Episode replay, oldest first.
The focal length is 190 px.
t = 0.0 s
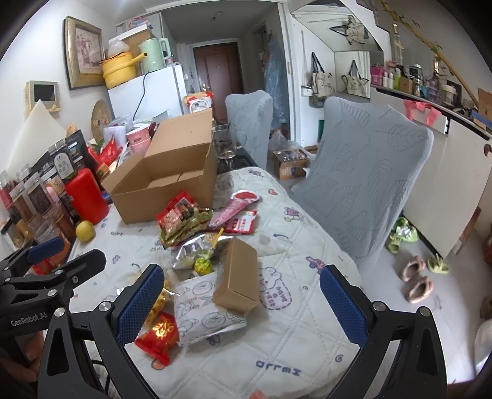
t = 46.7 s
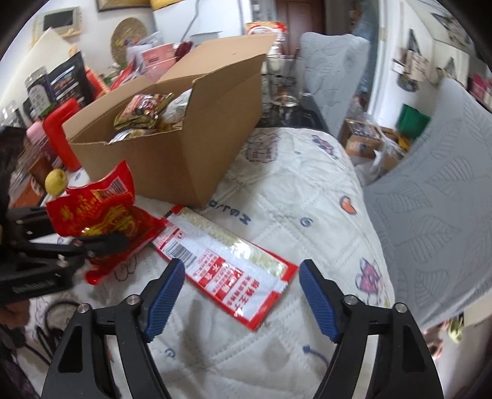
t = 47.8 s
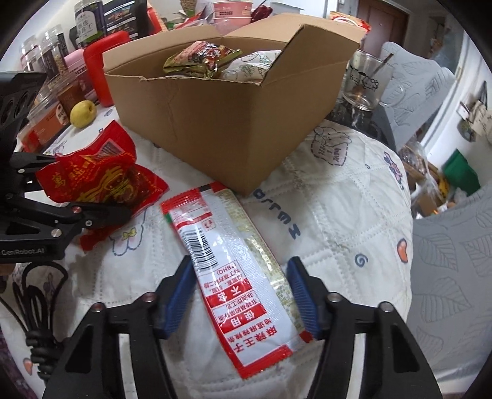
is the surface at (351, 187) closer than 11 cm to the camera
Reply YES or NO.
NO
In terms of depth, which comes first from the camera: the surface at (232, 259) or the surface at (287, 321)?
The surface at (287, 321).
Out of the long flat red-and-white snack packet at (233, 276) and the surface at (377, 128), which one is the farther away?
It's the surface at (377, 128).
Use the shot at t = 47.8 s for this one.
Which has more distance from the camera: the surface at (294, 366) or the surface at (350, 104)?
Farther: the surface at (350, 104)
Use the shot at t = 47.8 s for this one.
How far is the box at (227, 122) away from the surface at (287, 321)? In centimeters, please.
Approximately 11.6 cm.
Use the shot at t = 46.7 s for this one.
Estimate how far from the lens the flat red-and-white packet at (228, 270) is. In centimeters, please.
Maybe 13.7 cm.
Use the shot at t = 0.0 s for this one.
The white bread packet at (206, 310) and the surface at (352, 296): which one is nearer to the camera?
That would be the surface at (352, 296).
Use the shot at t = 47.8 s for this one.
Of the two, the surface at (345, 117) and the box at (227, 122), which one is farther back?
The surface at (345, 117) is deeper.
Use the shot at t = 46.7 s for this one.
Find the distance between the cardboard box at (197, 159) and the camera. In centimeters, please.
The camera is 15.1 cm from the cardboard box at (197, 159).
